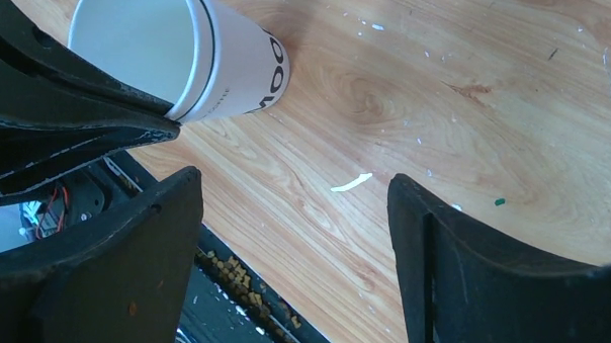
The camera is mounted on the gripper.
To grasp the white cup, the jaws have to slide left.
Looking down the gripper's axis, the fingertips are behind the white cup by 12.9 centimetres.
